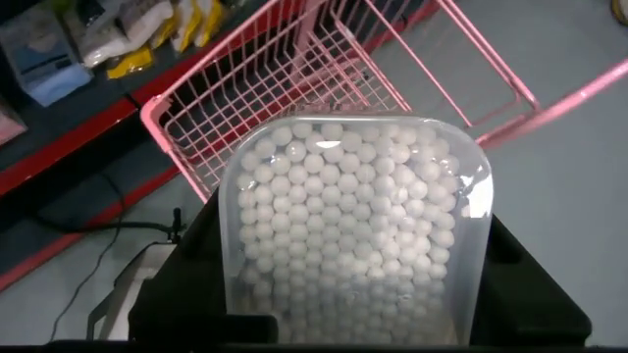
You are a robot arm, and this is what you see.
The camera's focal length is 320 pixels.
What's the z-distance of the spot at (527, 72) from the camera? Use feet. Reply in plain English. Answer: The camera sees the spot at (527, 72) at a depth of 4.3 feet.
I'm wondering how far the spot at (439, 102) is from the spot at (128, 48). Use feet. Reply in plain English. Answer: The estimated distance from the spot at (439, 102) to the spot at (128, 48) is 3.5 feet.
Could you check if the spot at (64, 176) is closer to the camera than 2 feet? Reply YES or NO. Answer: NO.
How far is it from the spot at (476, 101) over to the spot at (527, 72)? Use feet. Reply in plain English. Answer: Between the spot at (476, 101) and the spot at (527, 72), the distance is 0.8 feet.
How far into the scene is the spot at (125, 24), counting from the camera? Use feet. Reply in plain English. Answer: In this image, the depth of the spot at (125, 24) is roughly 2.3 feet.
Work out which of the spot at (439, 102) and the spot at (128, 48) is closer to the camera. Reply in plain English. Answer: Depth-wise, of the spot at (439, 102) and the spot at (128, 48), the nearer is the spot at (128, 48).
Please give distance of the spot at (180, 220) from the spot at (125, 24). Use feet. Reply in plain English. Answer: From the spot at (180, 220) to the spot at (125, 24) it is 2.4 feet.
